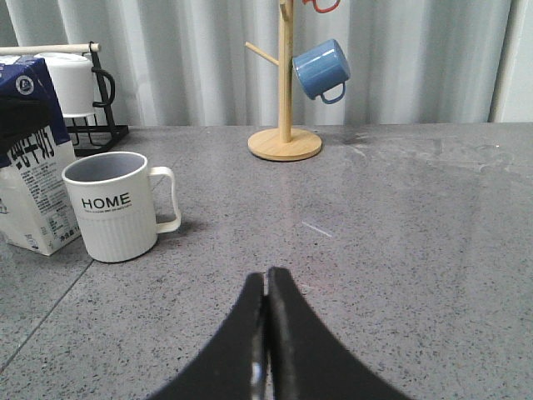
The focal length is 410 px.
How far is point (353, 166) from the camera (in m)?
0.624
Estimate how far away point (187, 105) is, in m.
0.861
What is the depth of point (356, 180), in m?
0.580
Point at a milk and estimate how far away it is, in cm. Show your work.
Pixel: (30, 167)
Edge pixels: (40, 57), (40, 253)
Apparent size = 253 − 57 = 196 px
Real size ≈ 20.7 cm
Depth = focal length × real size ÷ apparent size = 410 × 20.7 ÷ 196 = 43.3 cm
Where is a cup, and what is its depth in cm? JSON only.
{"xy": [107, 208], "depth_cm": 40.1}
